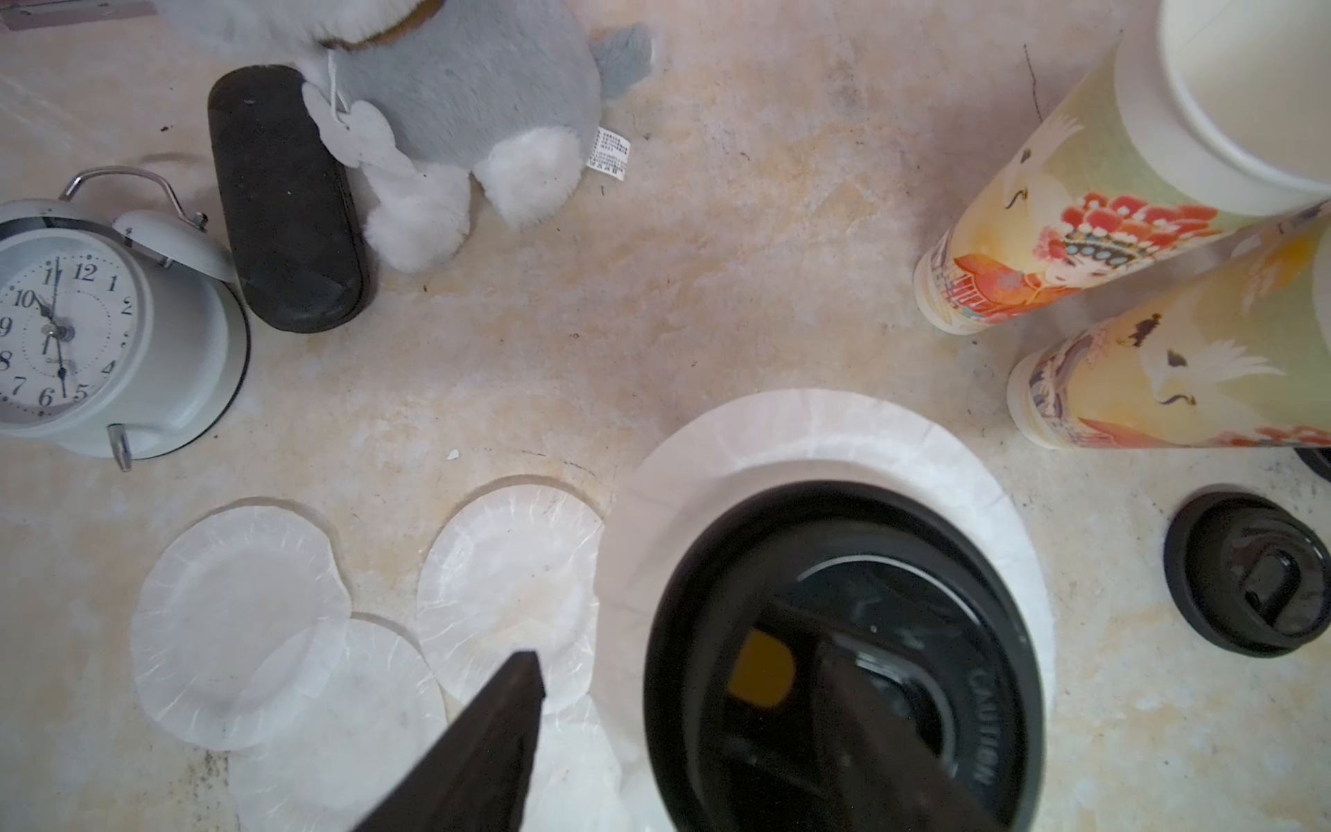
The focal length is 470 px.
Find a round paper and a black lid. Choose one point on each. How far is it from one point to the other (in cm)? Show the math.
Round paper: at (242, 599), depth ≈ 26.6 cm
Black lid: at (1227, 547), depth ≈ 27.0 cm
Difference in the image plane ≈ 56.6 cm
Depth difference = 27.0 - 26.6 = 0.4 cm
Distance = √(difference in the image plane² + depth difference²) = √(56.6² + 0.4²) = 56.6 cm
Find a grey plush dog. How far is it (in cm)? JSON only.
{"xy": [487, 82], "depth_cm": 22.1}
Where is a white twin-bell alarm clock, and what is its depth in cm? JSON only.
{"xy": [122, 319], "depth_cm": 23.7}
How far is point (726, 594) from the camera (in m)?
0.097
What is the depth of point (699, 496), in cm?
11.3
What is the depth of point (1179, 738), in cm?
27.1
